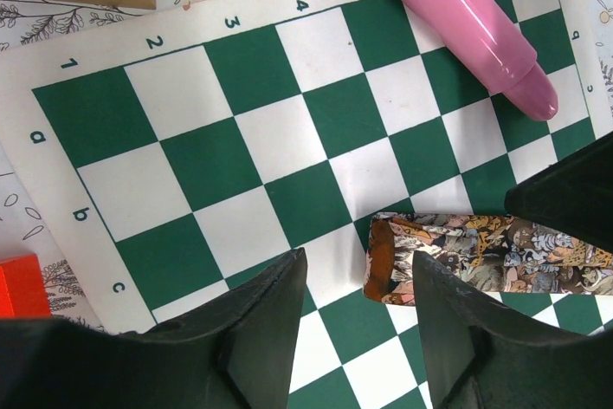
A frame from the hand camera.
### Along the approach direction, how far must the gripper still advance to reach the green-and-white chessboard near (215,129)? A rough figure will do.
About 67 mm

### How far sideways must you move the gripper to be aligned with the red block near (18,292)? A rough figure will do.
136 mm left

### What left-right shift would put the TCP in line with the green-and-white chessboard near (215,129)? A rough figure will do.
70 mm left

### Distance of the red block near (18,292) from the lens? A rough figure will do.
About 148 mm

